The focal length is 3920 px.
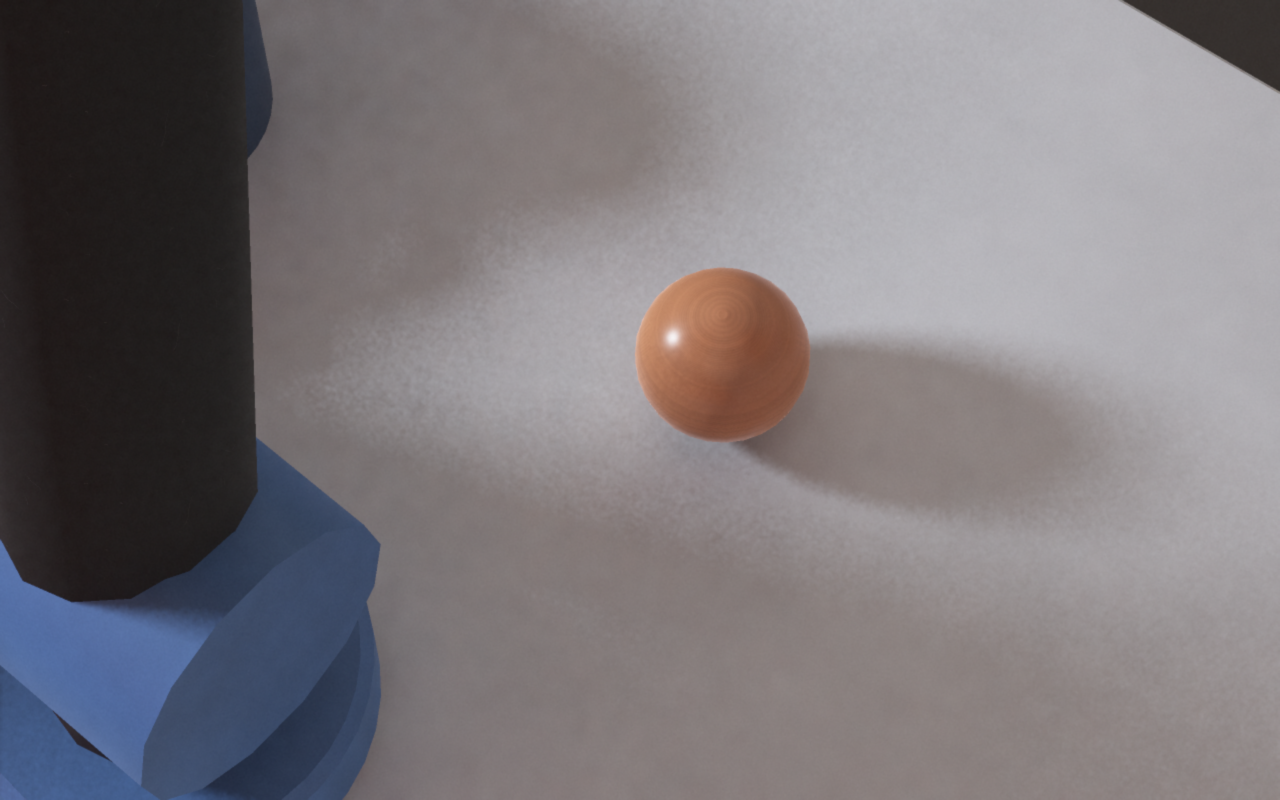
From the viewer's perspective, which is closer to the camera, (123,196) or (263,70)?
(123,196)

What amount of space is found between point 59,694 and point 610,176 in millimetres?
310

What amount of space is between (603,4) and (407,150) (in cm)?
8.8

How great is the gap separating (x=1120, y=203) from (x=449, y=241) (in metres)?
0.227

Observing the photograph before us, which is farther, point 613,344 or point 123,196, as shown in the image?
point 613,344

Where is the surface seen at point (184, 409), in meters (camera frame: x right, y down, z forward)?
(-0.118, 0.002, 1.020)

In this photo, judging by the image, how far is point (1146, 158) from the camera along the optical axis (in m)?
1.332

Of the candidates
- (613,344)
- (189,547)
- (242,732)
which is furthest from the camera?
(613,344)

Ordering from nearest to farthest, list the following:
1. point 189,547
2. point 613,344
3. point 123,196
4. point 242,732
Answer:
point 123,196, point 189,547, point 242,732, point 613,344

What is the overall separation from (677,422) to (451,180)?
13.3cm

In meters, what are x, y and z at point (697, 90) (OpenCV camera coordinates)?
(0.020, -0.106, 1.346)

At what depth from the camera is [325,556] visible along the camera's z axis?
111.8 cm

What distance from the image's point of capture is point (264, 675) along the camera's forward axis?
113.8cm

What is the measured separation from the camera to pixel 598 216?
132.5 cm

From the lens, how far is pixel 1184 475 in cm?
127.9

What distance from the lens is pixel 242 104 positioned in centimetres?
94.9

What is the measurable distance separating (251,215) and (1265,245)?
0.342m

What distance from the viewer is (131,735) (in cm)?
109.8

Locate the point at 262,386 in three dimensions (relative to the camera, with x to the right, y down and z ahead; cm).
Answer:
(-12.5, -0.4, 129.9)

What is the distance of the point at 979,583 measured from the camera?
1.263 meters

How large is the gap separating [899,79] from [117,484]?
1.329 feet

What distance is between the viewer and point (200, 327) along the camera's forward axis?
0.996m

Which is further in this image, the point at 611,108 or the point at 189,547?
the point at 611,108
